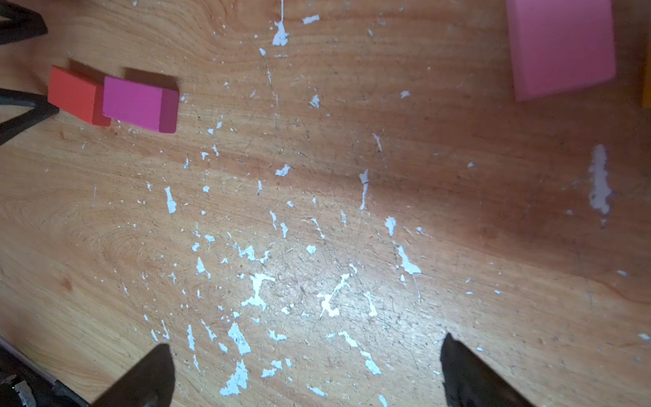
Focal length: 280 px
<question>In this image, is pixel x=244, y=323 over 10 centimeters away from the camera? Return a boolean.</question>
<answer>true</answer>
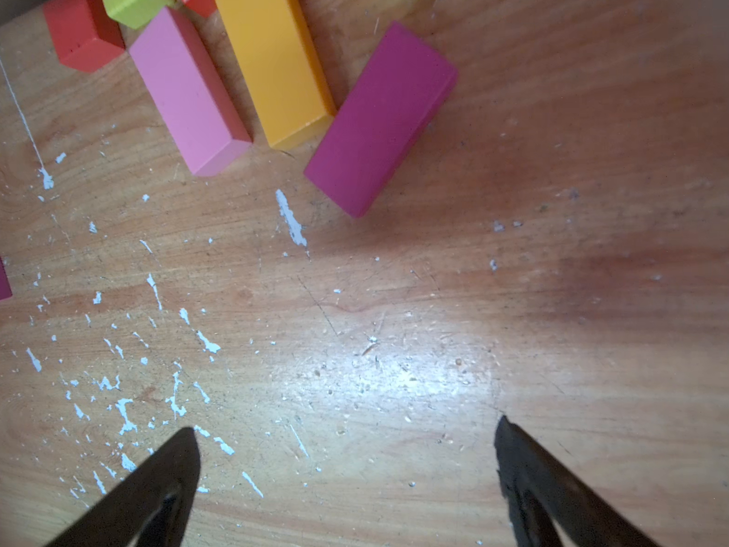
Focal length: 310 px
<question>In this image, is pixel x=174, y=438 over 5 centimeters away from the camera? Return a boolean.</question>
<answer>true</answer>
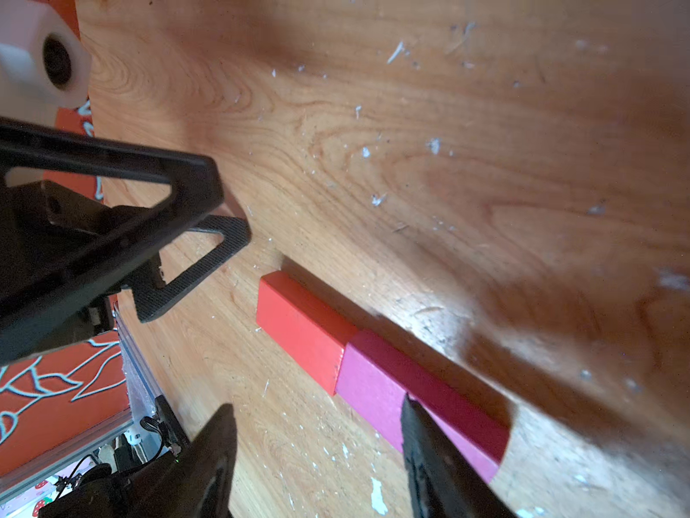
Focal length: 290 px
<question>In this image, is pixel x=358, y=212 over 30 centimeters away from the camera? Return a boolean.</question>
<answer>false</answer>
